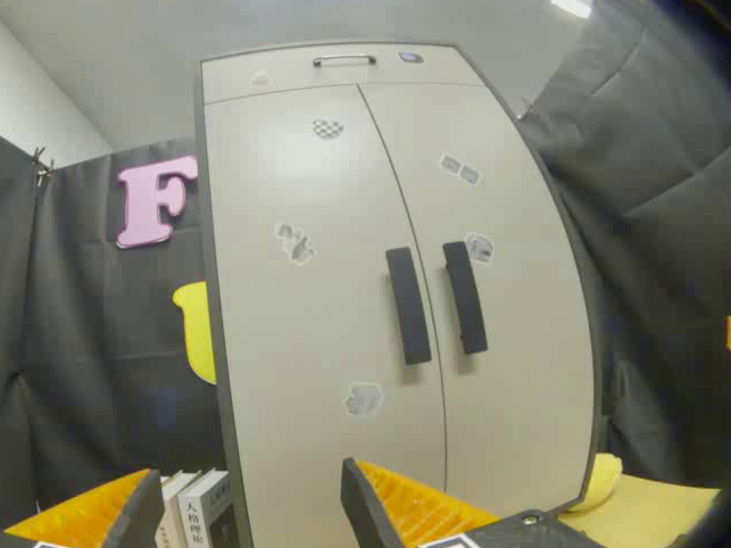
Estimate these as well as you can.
- depth to the spot at (65, 254): 82.9 centimetres.
- the spot at (425, 67) distance to camera: 61.4 centimetres.
- the spot at (524, 391) observed depth: 45.3 centimetres.
